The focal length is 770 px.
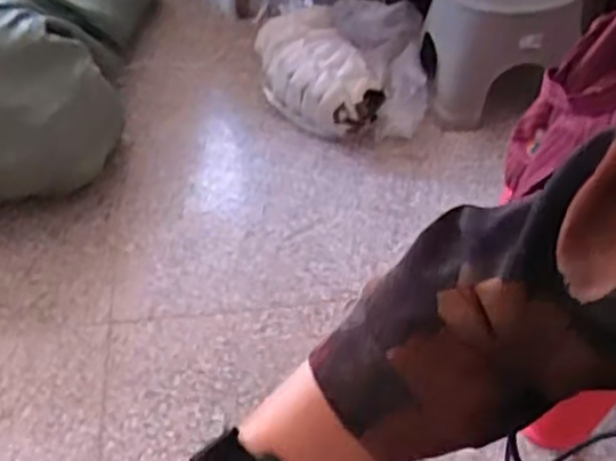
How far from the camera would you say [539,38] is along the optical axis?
4.595 ft

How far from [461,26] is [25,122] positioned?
805mm

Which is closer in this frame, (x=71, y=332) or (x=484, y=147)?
(x=71, y=332)

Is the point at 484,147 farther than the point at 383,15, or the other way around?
the point at 383,15

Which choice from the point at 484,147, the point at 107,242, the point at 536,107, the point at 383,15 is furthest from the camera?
the point at 383,15

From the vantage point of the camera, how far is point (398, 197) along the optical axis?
1.33 m

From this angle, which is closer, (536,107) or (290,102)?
(536,107)

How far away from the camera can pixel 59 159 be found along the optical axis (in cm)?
125.5

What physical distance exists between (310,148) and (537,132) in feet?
1.82

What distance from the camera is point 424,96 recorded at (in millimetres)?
1516

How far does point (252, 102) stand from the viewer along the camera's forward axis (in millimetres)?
1569

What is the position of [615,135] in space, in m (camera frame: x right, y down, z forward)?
(0.121, -0.037, 0.313)

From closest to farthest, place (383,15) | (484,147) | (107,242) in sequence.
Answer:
(107,242) → (484,147) → (383,15)

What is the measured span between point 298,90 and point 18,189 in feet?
1.80

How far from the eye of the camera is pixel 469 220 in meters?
0.36

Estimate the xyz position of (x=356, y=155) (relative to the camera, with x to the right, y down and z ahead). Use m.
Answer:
(0.089, -0.137, 1.448)

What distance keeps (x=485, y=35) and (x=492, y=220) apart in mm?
1095

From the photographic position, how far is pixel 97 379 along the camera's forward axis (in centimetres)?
108.6

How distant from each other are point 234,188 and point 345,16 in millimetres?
479

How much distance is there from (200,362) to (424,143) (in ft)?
2.06

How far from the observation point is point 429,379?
1.114 feet

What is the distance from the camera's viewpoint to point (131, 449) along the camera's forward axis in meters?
1.00

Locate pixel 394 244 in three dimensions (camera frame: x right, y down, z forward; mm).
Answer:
(136, 24, 1234)
